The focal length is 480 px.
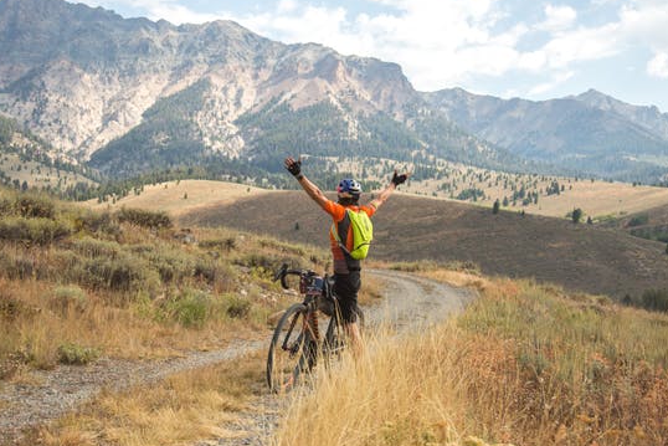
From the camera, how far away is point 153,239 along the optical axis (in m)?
17.4

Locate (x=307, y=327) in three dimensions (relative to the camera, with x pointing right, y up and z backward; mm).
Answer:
(-351, -1374, -6288)

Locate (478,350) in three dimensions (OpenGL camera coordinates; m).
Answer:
(1.90, -1.69, -6.29)

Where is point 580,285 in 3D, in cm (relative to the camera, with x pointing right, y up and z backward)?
(3538, -895, -6884)

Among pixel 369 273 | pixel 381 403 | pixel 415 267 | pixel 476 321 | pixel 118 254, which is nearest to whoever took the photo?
pixel 381 403

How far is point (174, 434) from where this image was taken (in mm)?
4502

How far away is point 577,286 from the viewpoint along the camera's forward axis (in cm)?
6840

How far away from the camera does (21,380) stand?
6272mm

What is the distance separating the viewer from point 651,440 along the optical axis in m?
4.49

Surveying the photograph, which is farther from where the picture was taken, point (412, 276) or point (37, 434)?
point (412, 276)

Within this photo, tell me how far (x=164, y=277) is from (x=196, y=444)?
9.62 m

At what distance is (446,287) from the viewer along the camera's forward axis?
2762cm

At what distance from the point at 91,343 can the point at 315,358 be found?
4.47 m

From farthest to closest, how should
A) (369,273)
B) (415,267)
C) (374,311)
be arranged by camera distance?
(415,267), (369,273), (374,311)

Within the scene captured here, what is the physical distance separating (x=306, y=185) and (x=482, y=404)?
3.17 metres

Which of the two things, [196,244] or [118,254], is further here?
[196,244]

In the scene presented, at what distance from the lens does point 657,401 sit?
5.24 metres

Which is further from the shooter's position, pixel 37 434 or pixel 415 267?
pixel 415 267

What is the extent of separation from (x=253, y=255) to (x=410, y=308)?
23.0 ft

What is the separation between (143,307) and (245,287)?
16.1 ft

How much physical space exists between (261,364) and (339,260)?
253 centimetres

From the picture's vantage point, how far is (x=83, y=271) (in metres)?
11.1

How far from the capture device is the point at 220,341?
1040 centimetres
